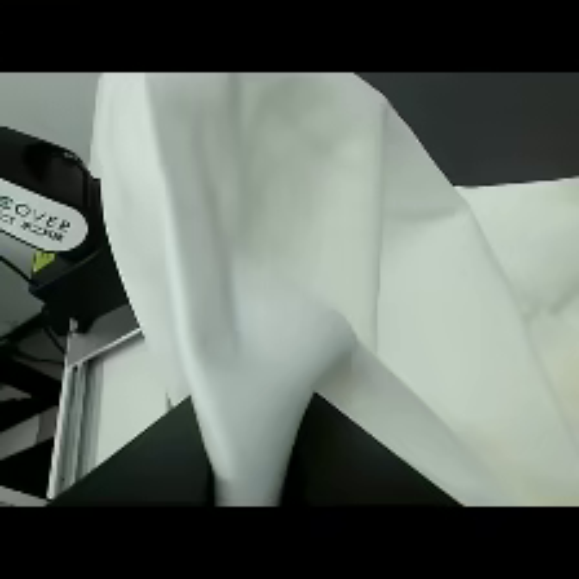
How far into the scene is the spot at 86,277, counting from the camera? I need it in inches. Leave out the unit.
Answer:
23.0
Which object lies further away from the lens, the spot at 489,192 or the spot at 71,456?
Answer:
spot at 71,456
Calculate the distance from the spot at 489,192 to the spot at 497,148. I need it in inches. Leave out the unit.
Answer:
1.5
Depth estimate for the spot at 575,334, please. I need it in inches. Leave out the unit.
Answer:
13.9
Looking at this photo, what's the depth of the spot at 497,179? I need it in inches. Leave out the unit.
Answer:
17.3
